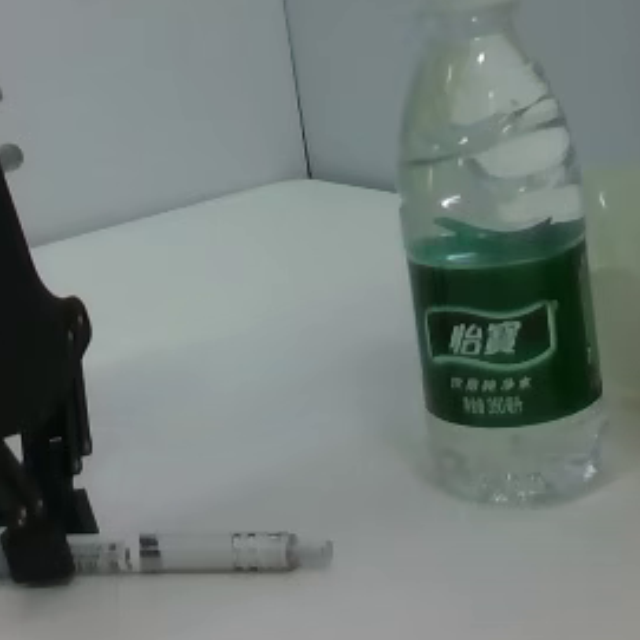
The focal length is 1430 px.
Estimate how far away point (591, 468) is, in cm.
46.7
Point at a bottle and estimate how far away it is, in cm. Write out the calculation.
Location: (490, 175)
Edge pixels: (403, 237), (582, 219)
Span in the image = √((582 − 403)² + (237 − 219)²) = 180 px
Physical span ≈ 5.7 cm
Depth = focal length × physical span ÷ span in the image = 1430 × 5.7 ÷ 180 = 45.3 cm
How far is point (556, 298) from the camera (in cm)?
44.5
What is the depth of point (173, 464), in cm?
53.9
